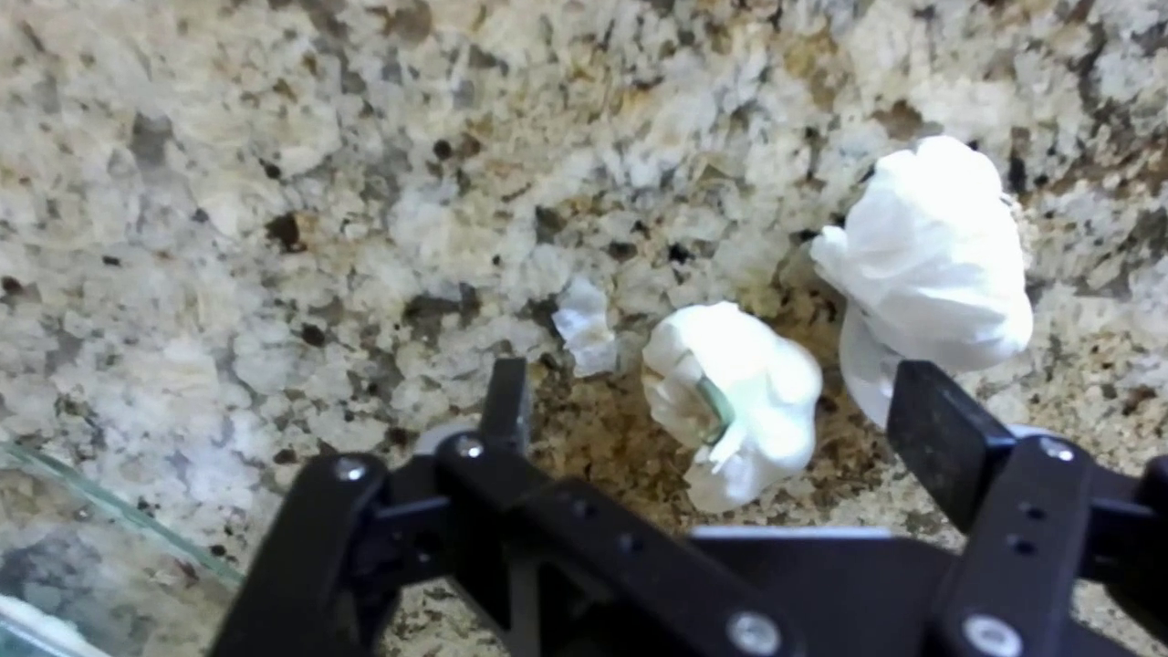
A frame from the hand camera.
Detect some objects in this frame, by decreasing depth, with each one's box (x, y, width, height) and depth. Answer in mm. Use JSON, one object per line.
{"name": "clear glass container", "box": [0, 443, 241, 214], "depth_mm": 202}
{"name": "garlic skin piece", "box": [551, 276, 67, 102], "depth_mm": 183}
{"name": "garlic skin piece", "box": [641, 302, 181, 211], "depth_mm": 152}
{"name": "garlic skin piece", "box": [810, 136, 224, 292], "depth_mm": 141}

